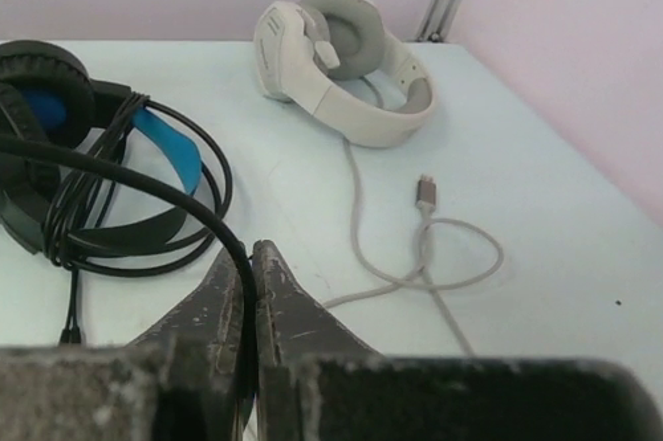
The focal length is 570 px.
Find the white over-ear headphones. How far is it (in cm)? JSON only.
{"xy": [322, 39], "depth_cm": 56.4}
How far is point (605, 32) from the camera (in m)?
0.631
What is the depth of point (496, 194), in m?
0.573
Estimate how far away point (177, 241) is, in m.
0.432
